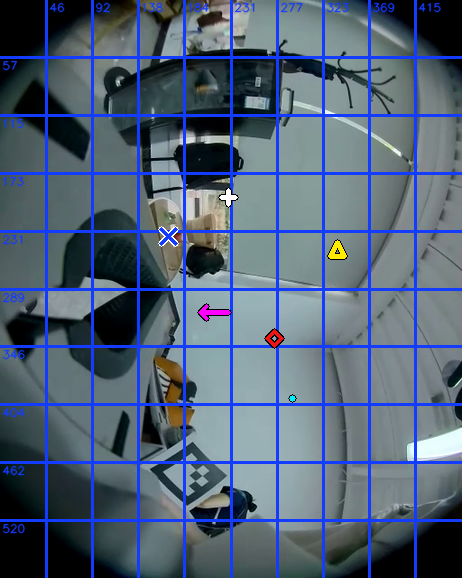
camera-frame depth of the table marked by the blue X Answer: Approximately 0.89m
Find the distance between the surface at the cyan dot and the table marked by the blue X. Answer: Approximately 2.43m
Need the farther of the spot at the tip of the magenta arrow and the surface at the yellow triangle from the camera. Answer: The spot at the tip of the magenta arrow
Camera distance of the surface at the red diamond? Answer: Approximately 2.12m
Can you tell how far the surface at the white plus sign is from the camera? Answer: Approximately 1.22m
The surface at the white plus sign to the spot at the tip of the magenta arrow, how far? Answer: Approximately 1.54m
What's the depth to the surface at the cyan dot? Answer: Approximately 1.54m
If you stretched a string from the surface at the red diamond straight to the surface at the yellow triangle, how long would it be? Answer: Approximately 1.58m
